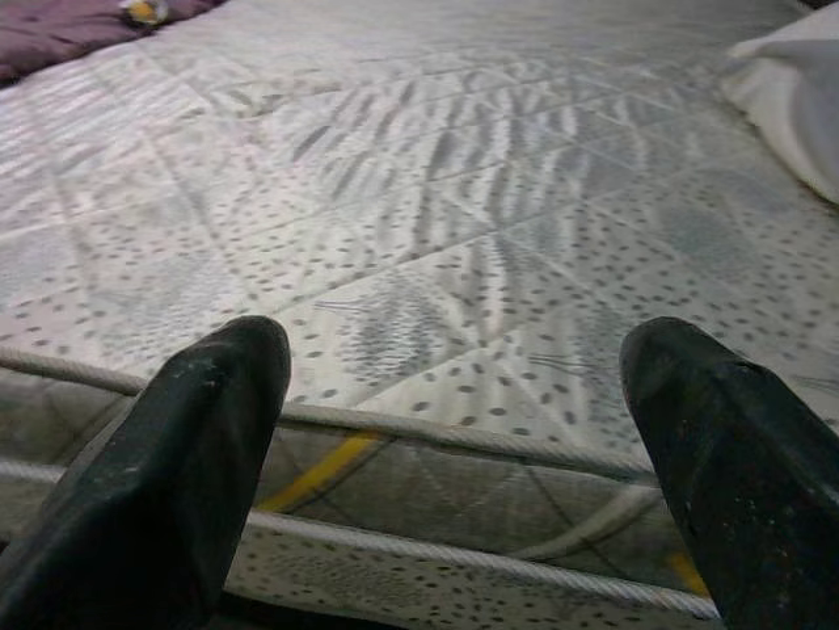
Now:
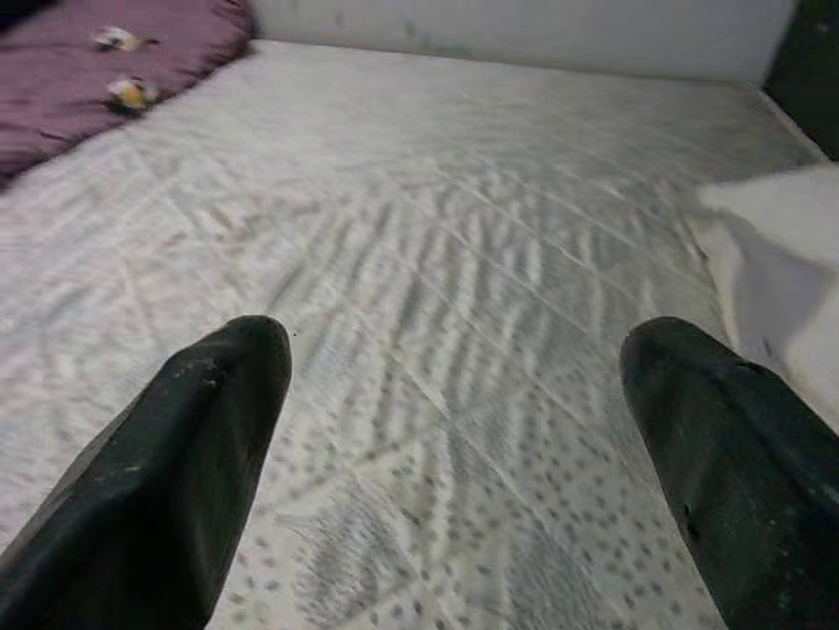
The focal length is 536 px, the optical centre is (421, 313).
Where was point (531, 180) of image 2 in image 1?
[558, 67]
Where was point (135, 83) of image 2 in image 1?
[145, 0]
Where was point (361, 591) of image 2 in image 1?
[412, 355]
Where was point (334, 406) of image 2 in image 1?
[370, 221]
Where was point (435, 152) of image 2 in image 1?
[456, 50]
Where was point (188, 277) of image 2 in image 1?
[208, 137]
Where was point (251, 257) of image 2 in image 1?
[272, 122]
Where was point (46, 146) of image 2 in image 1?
[57, 47]
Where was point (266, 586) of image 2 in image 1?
[309, 355]
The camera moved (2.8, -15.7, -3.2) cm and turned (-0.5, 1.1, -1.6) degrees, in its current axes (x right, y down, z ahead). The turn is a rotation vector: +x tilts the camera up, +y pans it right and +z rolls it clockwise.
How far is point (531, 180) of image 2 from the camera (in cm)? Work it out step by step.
Same point in image 1: (558, 67)
Lens distortion: small
With the camera's turn undone = (558, 67) rotated by (0.5, -1.1, 1.6) degrees = (554, 66)
Disparity in y = 66 − 180 = -114 px
Pixels from centre = 66 − 313 = -247 px
Depth = (focal length × move down − pixels from centre × move ahead) / disparity = (536 × (-15.7) − (-247) × (-3.2)) / (-114) = (-8415.2 − 790.4) / (-114) = -9205.6 / (-114) = 80.8 cm
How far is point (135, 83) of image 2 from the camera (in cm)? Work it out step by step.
Same point in image 1: (145, 0)
Lens distortion: small
With the camera's turn undone = (145, 0) rotated by (0.5, -1.1, 1.6) degrees = (139, -17)
Disparity in y = -17 − 83 = -100 px
Pixels from centre = -17 − 313 = -330 px
Depth = (focal length × move down − pixels from centre × move ahead) / disparity = (536 × (-15.7) − (-330) × (-3.2)) / (-100) = (-8415.2 − 1056) / (-100) = -9471.2 / (-100) = 94.7 cm
